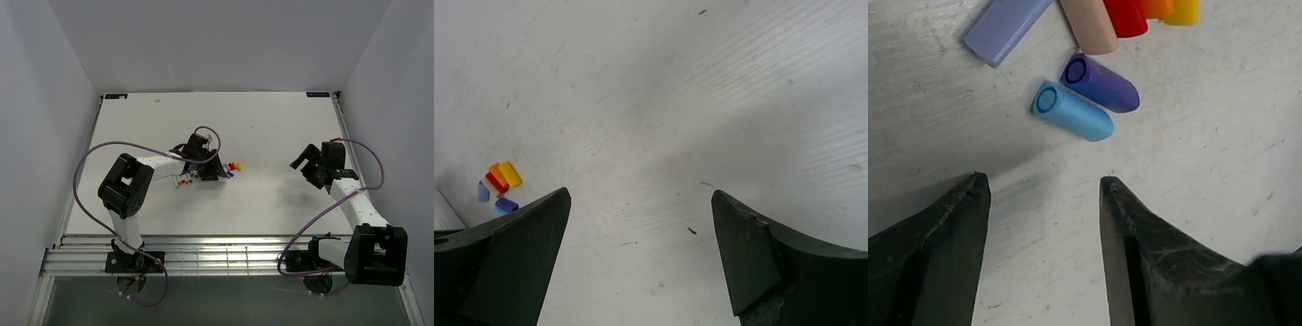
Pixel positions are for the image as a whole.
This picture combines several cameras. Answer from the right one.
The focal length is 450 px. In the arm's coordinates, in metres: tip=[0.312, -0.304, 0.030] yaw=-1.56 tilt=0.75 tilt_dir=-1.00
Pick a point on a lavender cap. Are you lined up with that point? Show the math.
Lavender cap: pixel (1012, 13)
Spot straight below the gripper: (1018, 166)
Error right in the image ~ -0.005 m
Error up in the image ~ 0.056 m
Image right, in the arm's axes = (cos(yaw), sin(yaw)) = (cos(-1.56), sin(-1.56)) = (0.011, -1.000)
Image up, in the arm's axes = (-sin(yaw), cos(yaw)) = (1.000, 0.011)
Move = error right * image right + error up * image up = -0.005 * (0.011, -1.000) + 0.056 * (1.000, 0.011) = (0.056, 0.006) m
New position = tip + move = (0.312, -0.304) + (0.056, 0.006) = (0.368, -0.298) m
Length of the move = sqrt(0.056**2 + 0.006**2) = 0.056 m
Lined up (within 0.02 m)? 0.056 >= 0.02, so no
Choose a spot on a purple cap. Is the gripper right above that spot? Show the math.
Purple cap: pixel (1099, 81)
Spot straight below the gripper: (1018, 166)
Error right in the image ~ 0.026 m
Error up in the image ~ 0.029 m
Image right, in the arm's axes = (cos(yaw), sin(yaw)) = (cos(-1.56), sin(-1.56)) = (0.011, -1.000)
Image up, in the arm's axes = (-sin(yaw), cos(yaw)) = (1.000, 0.011)
Move = error right * image right + error up * image up = 0.026 * (0.011, -1.000) + 0.029 * (1.000, 0.011) = (0.029, -0.026) m
New position = tip + move = (0.312, -0.304) + (0.029, -0.026) = (0.341, -0.330) m
Length of the move = sqrt(0.029**2 + (-0.026)**2) = 0.039 m
Lined up (within 0.02 m)? 0.039 >= 0.02, so no
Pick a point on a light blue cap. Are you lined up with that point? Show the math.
Light blue cap: pixel (1073, 111)
Spot straight below the gripper: (1018, 166)
Error right in the image ~ 0.016 m
Error up in the image ~ 0.021 m
Image right, in the arm's axes = (cos(yaw), sin(yaw)) = (cos(-1.56), sin(-1.56)) = (0.011, -1.000)
Image up, in the arm's axes = (-sin(yaw), cos(yaw)) = (1.000, 0.011)
Move = error right * image right + error up * image up = 0.016 * (0.011, -1.000) + 0.021 * (1.000, 0.011) = (0.021, -0.016) m
New position = tip + move = (0.312, -0.304) + (0.021, -0.016) = (0.333, -0.320) m
Length of the move = sqrt(0.021**2 + (-0.016)**2) = 0.026 m
Lined up (within 0.02 m)? 0.026 >= 0.02, so no
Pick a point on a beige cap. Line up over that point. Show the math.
Beige cap: pixel (1087, 3)
Spot straight below the gripper: (1018, 166)
Error right in the image ~ 0.021 m
Error up in the image ~ 0.055 m
Image right, in the arm's axes = (cos(yaw), sin(yaw)) = (cos(-1.56), sin(-1.56)) = (0.011, -1.000)
Image up, in the arm's axes = (-sin(yaw), cos(yaw)) = (1.000, 0.011)
Move = error right * image right + error up * image up = 0.021 * (0.011, -1.000) + 0.055 * (1.000, 0.011) = (0.055, -0.020) m
New position = tip + move = (0.312, -0.304) + (0.055, -0.020) = (0.367, -0.324) m
Length of the move = sqrt(0.055**2 + (-0.020)**2) = 0.059 m
Lined up before the move (within 0.02 m)? 0.059 >= 0.02, so no
